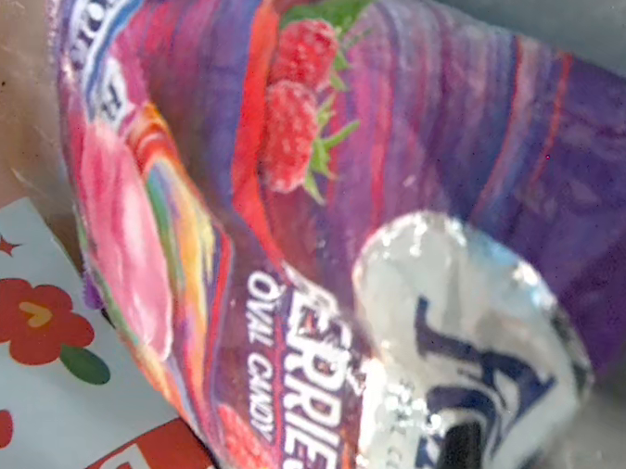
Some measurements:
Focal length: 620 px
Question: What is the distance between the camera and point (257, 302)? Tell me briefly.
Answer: From the lens, point (257, 302) is about 10.3 cm away.

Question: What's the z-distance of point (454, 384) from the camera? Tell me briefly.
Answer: The range from the camera to point (454, 384) is 8.2 cm.

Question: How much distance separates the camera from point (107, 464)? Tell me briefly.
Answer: From the lens, point (107, 464) is about 23.3 cm away.

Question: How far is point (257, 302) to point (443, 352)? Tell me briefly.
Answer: Between point (257, 302) and point (443, 352), the distance is 3.2 cm.

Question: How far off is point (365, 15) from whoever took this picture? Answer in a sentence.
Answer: The distance from the camera to point (365, 15) comes out to 8.4 cm.

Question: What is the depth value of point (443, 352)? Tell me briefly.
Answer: The range from the camera to point (443, 352) is 8.1 cm.

